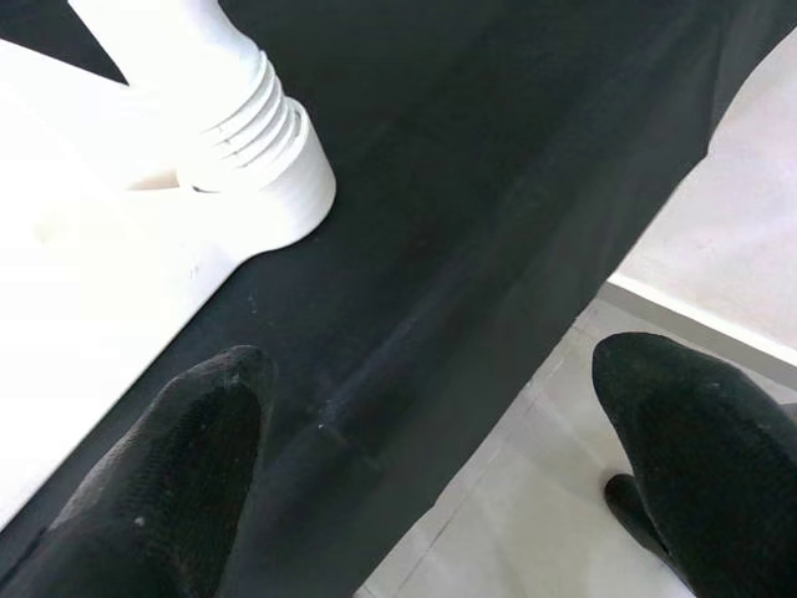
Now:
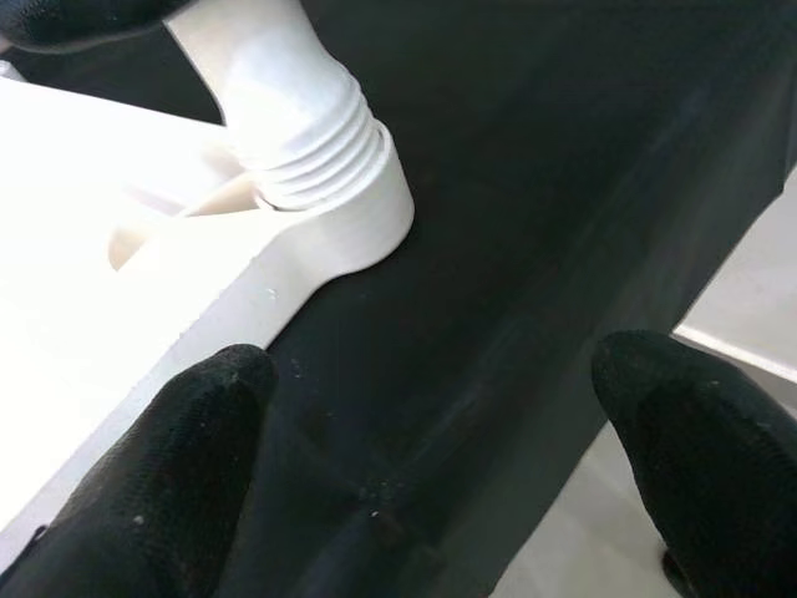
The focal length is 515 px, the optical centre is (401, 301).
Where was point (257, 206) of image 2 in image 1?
[179, 185]
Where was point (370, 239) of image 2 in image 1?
[292, 218]
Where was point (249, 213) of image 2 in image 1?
[174, 193]
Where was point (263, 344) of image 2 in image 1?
[195, 314]
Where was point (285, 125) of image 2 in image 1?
[199, 113]
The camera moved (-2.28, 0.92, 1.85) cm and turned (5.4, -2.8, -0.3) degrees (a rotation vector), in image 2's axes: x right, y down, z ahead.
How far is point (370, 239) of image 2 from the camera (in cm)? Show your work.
In image 1: (292, 218)
Lens distortion: small
Without the rotation = (292, 218) rotated by (-5.4, 2.8, 0.3) degrees = (319, 267)
Disparity in x = 319 - 370 = -51 px
Pixels from centre = 319 - 401 = -82 px
Depth = (focal length * move right - pixels from centre * move ahead) / disparity = (515 * (-2.28) - (-82) * 1.85) / (-51) = (-1174.2 - (-151.7)) / (-51) = -1022.5 / (-51) = 20.0 cm
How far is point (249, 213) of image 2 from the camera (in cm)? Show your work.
In image 1: (174, 193)
Lens distortion: small
Without the rotation = (174, 193) rotated by (-5.4, 2.8, 0.3) degrees = (207, 243)
Disparity in x = 207 - 249 = -42 px
Pixels from centre = 207 - 401 = -194 px
Depth = (focal length * move right - pixels from centre * move ahead) / disparity = (515 * (-2.28) - (-194) * 1.85) / (-42) = (-1174.2 - (-358.9)) / (-42) = -815.3 / (-42) = 19.4 cm
